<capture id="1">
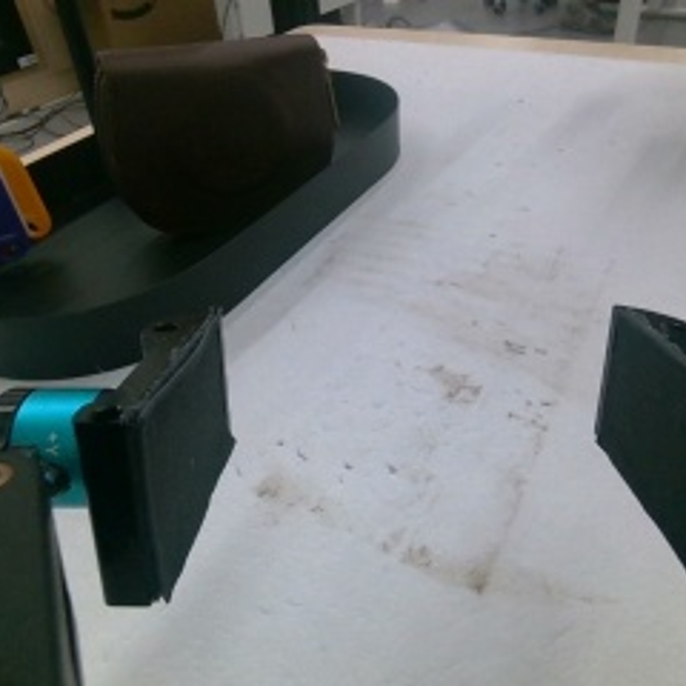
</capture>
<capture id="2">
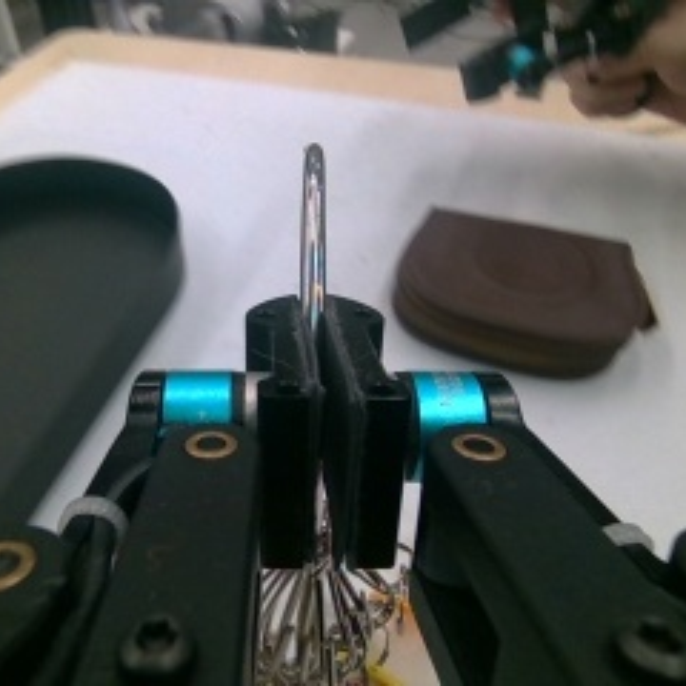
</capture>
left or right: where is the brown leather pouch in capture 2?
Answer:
right
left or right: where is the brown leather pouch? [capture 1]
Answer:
left
